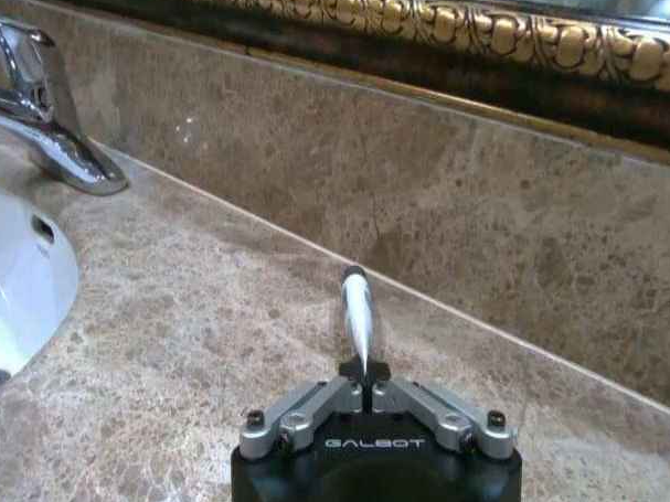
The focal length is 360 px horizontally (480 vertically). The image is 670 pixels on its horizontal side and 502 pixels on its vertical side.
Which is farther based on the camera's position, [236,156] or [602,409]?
[236,156]

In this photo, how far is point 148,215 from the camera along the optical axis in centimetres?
37.8

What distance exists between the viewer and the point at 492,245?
0.281 m

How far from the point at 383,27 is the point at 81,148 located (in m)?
0.349

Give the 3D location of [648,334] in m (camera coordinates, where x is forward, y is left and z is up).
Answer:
(0.243, -0.220, -0.044)

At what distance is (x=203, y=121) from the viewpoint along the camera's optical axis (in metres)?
0.402

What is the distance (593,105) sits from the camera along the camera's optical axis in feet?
0.738

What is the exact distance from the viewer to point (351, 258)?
0.351m

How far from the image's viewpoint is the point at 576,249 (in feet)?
0.829

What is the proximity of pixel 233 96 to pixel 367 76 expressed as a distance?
0.493ft

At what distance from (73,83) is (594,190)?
0.613 meters

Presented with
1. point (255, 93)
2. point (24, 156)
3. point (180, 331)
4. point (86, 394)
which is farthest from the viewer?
point (24, 156)

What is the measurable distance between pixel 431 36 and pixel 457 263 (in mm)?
135

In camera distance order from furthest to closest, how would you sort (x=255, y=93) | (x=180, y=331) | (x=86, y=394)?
(x=255, y=93) > (x=180, y=331) > (x=86, y=394)

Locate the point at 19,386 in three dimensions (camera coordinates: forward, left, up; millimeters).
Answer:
(213, 185, -60)

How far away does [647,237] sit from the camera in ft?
0.755

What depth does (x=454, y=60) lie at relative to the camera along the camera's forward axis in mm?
256

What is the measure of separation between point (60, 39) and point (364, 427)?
22.92 inches

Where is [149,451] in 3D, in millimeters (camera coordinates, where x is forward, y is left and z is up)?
(191, 99, -80)

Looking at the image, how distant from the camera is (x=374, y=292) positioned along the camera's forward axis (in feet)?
1.051

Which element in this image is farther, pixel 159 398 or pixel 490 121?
pixel 490 121

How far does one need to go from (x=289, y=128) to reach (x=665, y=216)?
0.294 meters
